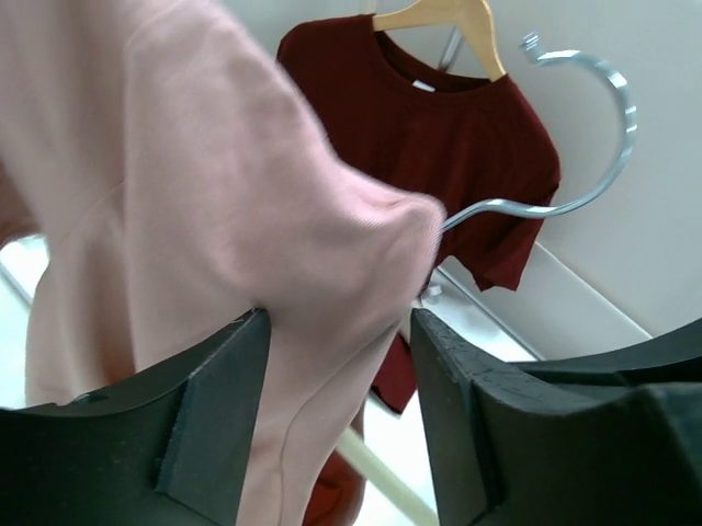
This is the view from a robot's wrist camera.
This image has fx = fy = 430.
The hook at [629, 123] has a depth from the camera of 0.592 metres.
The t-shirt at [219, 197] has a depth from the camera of 0.137 metres.
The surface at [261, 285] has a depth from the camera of 0.141 metres.
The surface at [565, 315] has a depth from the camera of 0.753 metres.
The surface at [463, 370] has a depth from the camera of 0.088 metres.
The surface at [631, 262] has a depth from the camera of 0.659 metres.
